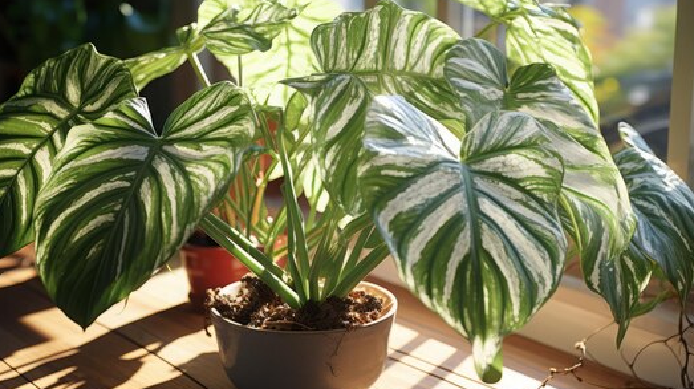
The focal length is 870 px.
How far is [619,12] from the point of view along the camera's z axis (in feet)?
5.13

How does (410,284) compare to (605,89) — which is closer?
(410,284)

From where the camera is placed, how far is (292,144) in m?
1.21

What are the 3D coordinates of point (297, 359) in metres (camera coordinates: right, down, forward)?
(-0.06, 0.20, 1.08)

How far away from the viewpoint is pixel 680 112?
4.48ft

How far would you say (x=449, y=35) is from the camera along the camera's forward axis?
1.10 m

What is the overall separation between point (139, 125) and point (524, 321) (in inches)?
18.4

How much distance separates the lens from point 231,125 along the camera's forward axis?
3.07ft

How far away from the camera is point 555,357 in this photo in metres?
1.47

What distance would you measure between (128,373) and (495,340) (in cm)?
81

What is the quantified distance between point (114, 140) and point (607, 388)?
2.74ft

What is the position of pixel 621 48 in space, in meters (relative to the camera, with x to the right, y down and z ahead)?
(0.49, -0.26, 1.57)

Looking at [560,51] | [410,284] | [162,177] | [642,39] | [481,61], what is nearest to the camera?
[410,284]

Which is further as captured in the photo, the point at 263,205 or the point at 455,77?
the point at 263,205

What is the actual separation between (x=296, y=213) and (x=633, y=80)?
2.43 feet

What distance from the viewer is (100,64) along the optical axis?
109 centimetres

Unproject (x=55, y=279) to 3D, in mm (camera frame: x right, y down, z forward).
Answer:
(-277, 81, 829)

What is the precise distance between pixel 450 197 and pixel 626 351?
2.48 ft

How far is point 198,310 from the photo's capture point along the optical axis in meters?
1.66

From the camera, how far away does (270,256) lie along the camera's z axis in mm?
1257

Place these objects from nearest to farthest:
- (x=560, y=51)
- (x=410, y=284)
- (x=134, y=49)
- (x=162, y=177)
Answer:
1. (x=410, y=284)
2. (x=162, y=177)
3. (x=560, y=51)
4. (x=134, y=49)

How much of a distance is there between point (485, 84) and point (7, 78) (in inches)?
101

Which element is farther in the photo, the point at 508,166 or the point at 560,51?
the point at 560,51
